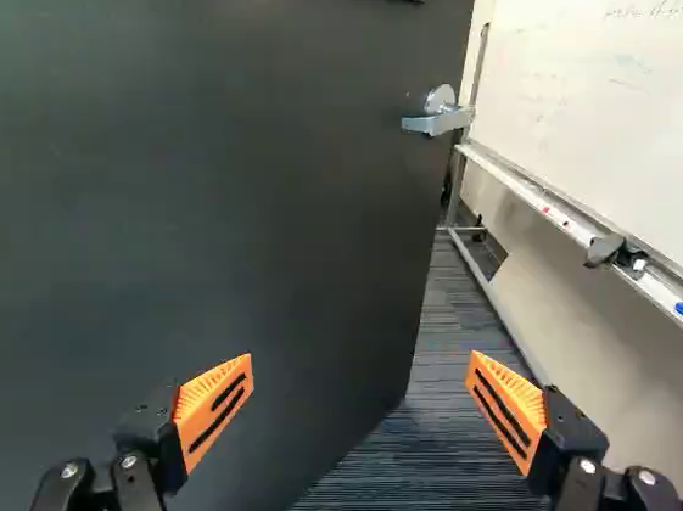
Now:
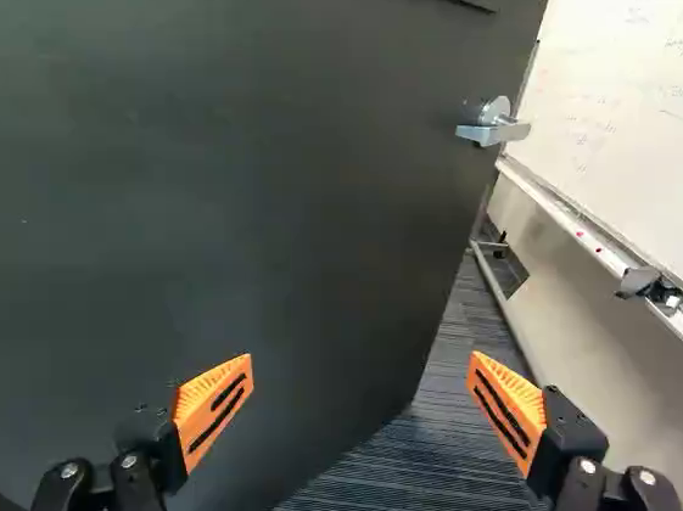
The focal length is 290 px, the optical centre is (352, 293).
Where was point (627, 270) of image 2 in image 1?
[593, 240]
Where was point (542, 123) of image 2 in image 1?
[501, 105]
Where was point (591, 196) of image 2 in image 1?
[553, 172]
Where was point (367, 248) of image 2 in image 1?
[333, 250]
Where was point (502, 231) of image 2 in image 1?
[478, 215]
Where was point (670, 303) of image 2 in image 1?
[637, 267]
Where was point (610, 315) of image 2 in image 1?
[586, 285]
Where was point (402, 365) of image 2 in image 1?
[390, 360]
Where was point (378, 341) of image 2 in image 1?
[360, 339]
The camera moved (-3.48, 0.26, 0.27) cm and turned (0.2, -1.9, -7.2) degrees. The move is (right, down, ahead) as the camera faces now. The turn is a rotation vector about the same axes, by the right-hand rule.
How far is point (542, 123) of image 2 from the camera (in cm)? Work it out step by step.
In image 1: (501, 105)
Lens distortion: small
With the camera's turn undone = (501, 105) rotated by (-0.2, 1.9, 7.2) degrees = (536, 124)
Disparity in x = 536 - 542 = -6 px, too small to triangulate
Depth by eye ≈ 134.7 cm
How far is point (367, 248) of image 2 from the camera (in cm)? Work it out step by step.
In image 1: (333, 250)
Lens distortion: small
With the camera's turn undone = (333, 250) rotated by (-0.2, 1.9, 7.2) degrees = (348, 250)
Disparity in x = 348 - 367 = -19 px
Pixels from centre = 348 - 352 = -4 px
Depth = (focal length · move right - pixels from centre · move ahead) / disparity = (290 · (-3.48) - (-4) · 0.27) / (-19) = (-1009.2 - (-1.08)) / (-19) = -1008.12 / (-19) = 53.1 cm
